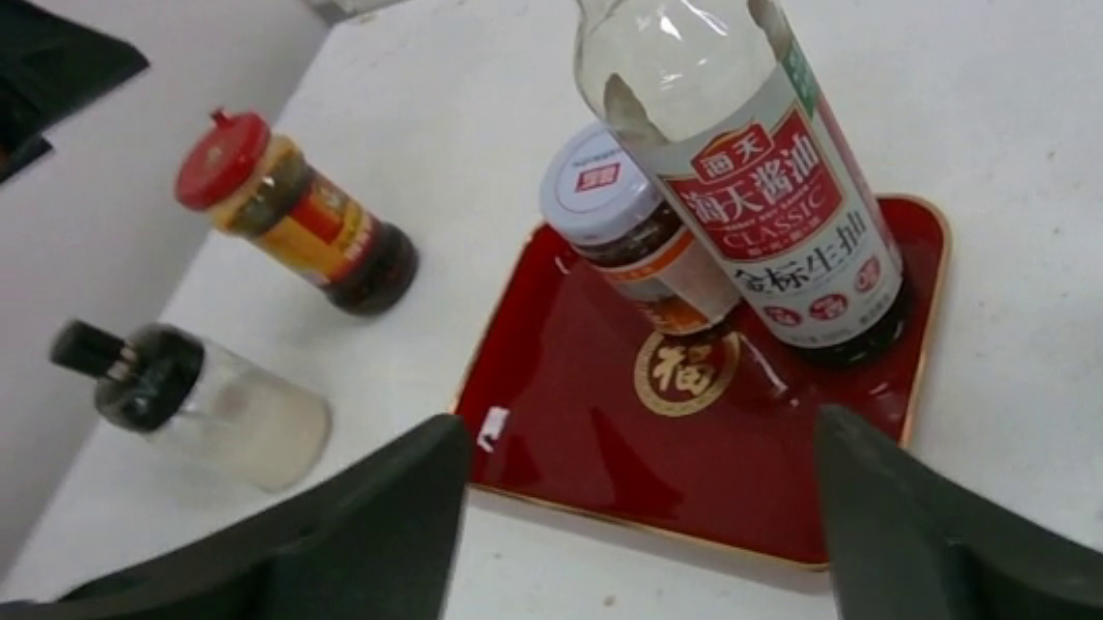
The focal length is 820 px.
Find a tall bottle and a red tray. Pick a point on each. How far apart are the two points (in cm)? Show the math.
Tall bottle: pixel (693, 71), depth ≈ 22.3 cm
Red tray: pixel (606, 419), depth ≈ 39.7 cm
Gap in the image plane ≈ 12.2 cm
Depth gap = 39.7 - 22.3 = 17.4 cm
Total distance = √(gap in the image plane² + depth gap²) = √(12.2² + 17.4²) = 21.3 cm
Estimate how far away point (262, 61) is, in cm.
84.4
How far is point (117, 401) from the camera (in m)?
0.417
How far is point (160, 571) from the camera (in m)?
0.078
